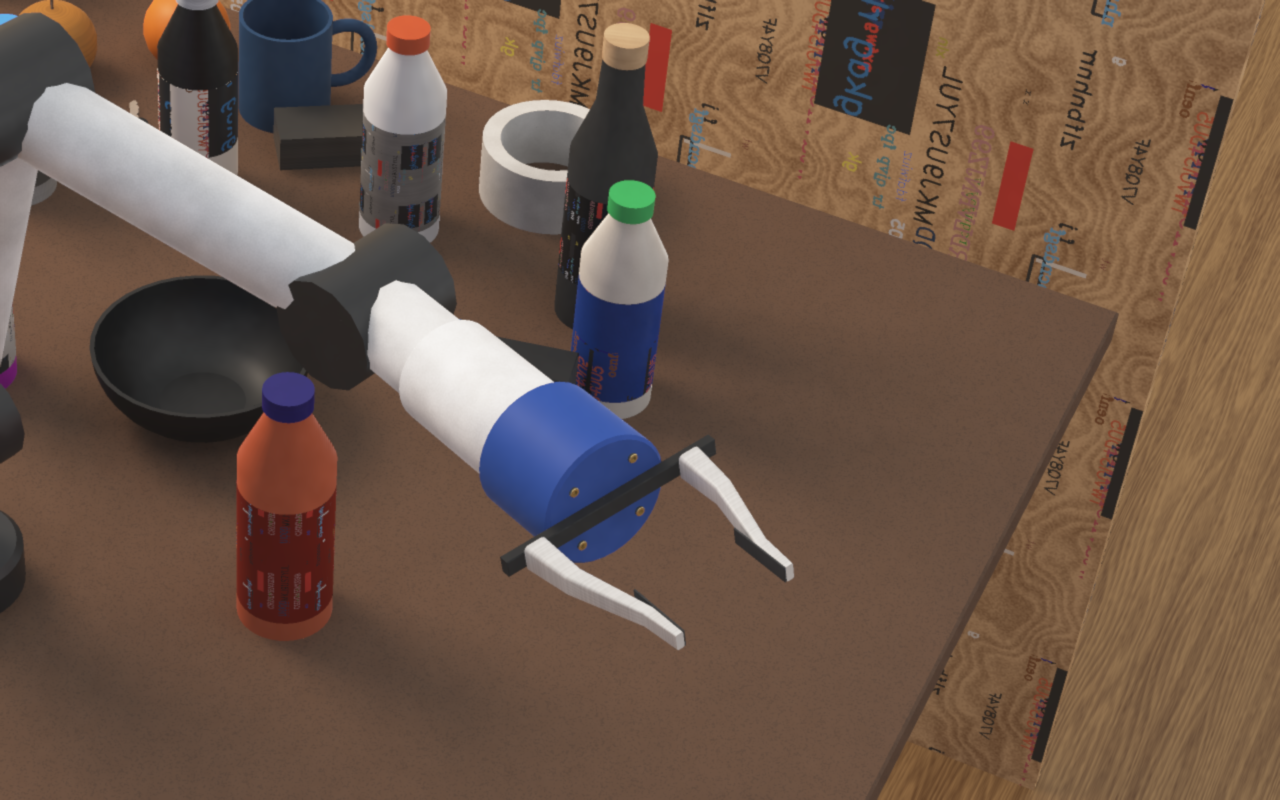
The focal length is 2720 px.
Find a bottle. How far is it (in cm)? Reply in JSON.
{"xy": [620, 302], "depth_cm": 177.8}
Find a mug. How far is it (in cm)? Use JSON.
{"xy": [292, 57], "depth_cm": 201.1}
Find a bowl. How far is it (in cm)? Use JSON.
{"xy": [190, 357], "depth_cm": 184.0}
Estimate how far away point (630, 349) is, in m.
1.81
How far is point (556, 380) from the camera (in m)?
1.79
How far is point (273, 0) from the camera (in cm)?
205.2
